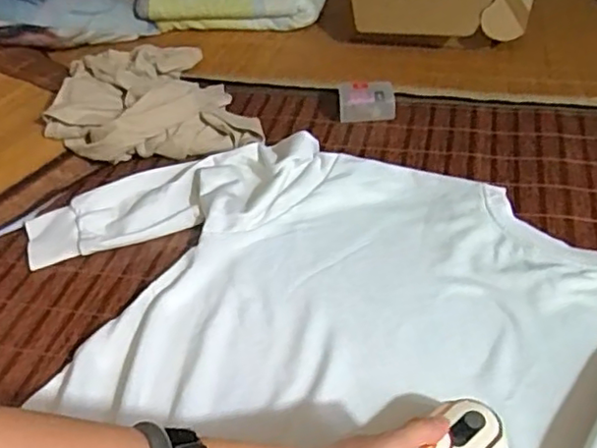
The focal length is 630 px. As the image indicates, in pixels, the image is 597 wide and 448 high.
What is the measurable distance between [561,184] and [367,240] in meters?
0.26

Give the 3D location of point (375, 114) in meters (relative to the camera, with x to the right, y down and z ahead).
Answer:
(0.112, -0.160, 0.924)

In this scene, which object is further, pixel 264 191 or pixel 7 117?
pixel 7 117

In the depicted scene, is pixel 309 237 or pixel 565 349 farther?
pixel 309 237

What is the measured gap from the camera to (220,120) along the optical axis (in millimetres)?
905

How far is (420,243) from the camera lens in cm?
73.7

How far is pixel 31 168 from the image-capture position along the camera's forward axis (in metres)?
0.87

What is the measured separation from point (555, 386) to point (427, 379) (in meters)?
0.12

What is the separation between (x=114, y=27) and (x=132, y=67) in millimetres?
222

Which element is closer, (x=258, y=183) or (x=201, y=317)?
(x=201, y=317)

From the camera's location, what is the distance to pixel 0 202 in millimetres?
824

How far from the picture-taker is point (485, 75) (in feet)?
3.17

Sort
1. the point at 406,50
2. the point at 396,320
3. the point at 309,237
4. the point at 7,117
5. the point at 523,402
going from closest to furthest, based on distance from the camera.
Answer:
the point at 523,402 → the point at 396,320 → the point at 309,237 → the point at 7,117 → the point at 406,50

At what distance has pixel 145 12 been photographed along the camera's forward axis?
3.772 feet

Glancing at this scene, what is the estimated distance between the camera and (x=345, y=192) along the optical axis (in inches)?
31.72

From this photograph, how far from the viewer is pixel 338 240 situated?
0.75 m

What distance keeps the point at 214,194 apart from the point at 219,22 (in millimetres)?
499

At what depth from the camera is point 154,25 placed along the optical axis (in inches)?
45.81

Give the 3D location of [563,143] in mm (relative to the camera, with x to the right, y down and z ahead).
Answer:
(356, -108, 854)

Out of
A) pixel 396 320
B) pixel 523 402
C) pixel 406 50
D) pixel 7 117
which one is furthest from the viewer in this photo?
pixel 406 50

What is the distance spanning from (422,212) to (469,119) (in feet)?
0.72

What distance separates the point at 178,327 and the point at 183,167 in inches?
10.72

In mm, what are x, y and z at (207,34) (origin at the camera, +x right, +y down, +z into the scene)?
(-170, -351, 1166)
